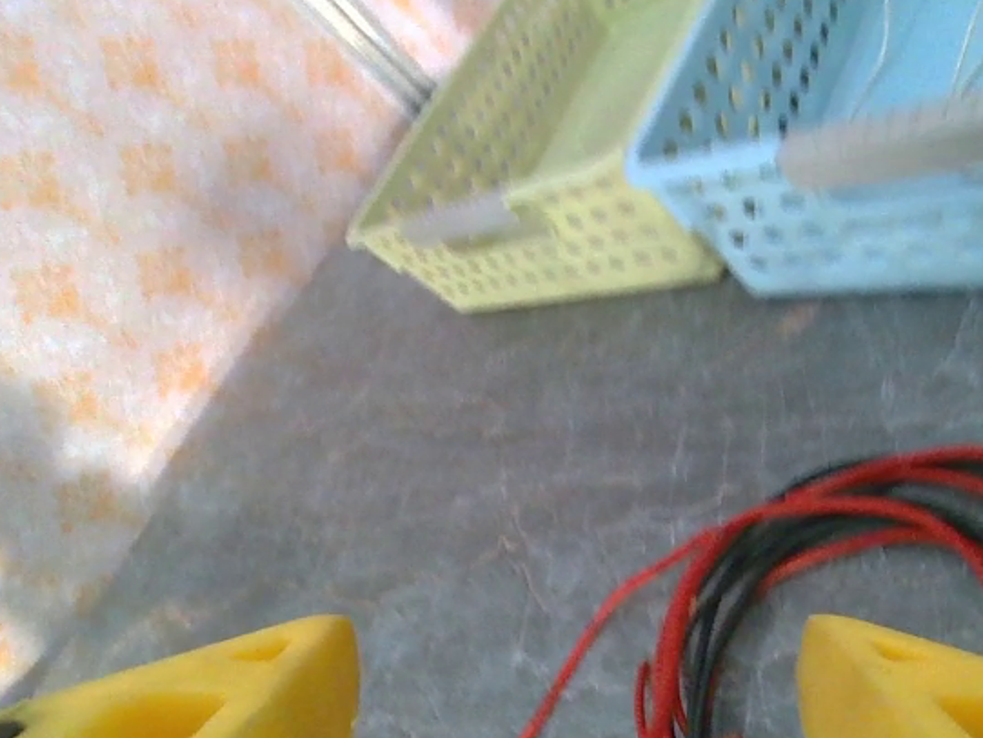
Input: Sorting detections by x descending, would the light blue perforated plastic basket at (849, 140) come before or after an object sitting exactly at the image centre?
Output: Before.
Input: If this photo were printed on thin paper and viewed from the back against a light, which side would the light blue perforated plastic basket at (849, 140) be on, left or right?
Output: Left.
